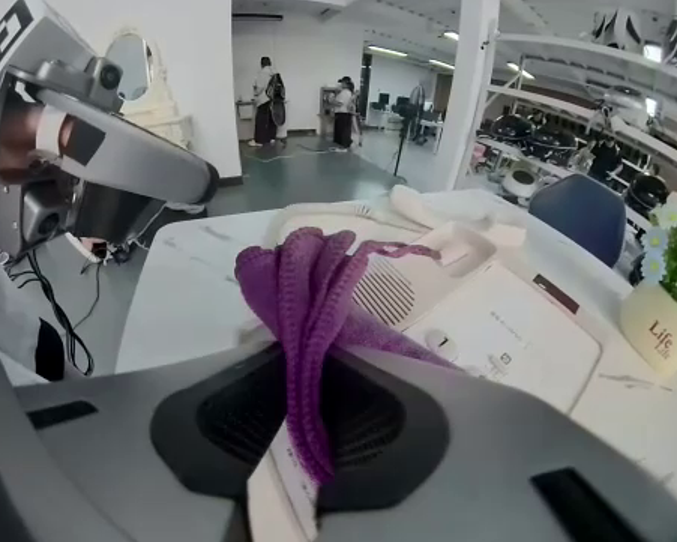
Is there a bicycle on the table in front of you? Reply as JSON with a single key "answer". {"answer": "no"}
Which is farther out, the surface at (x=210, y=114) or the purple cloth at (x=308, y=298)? The surface at (x=210, y=114) is farther.
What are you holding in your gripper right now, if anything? I am holding a bunched-up purple cloth between my gripper's jaws.
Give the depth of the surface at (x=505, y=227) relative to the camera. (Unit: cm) Approximately 27.0 cm.
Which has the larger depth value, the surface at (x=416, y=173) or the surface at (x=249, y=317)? I think the surface at (x=416, y=173).
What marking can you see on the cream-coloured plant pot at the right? The pot has the word "Life" written on it.
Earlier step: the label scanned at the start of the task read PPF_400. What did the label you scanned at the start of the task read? It read PPF_400.
